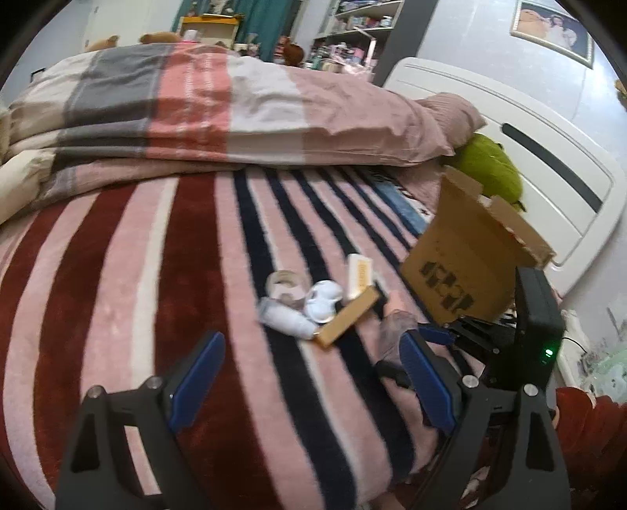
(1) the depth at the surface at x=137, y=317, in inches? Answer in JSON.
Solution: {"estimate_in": 7.2}
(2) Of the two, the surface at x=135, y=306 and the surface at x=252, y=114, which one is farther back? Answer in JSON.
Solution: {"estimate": "surface at x=252, y=114"}
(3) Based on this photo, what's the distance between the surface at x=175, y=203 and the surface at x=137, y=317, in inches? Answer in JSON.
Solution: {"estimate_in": 8.2}
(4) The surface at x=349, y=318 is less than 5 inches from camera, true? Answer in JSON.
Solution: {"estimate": false}
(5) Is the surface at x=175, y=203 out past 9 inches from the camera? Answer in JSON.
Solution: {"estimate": true}
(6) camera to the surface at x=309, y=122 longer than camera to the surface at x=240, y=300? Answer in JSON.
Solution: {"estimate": true}
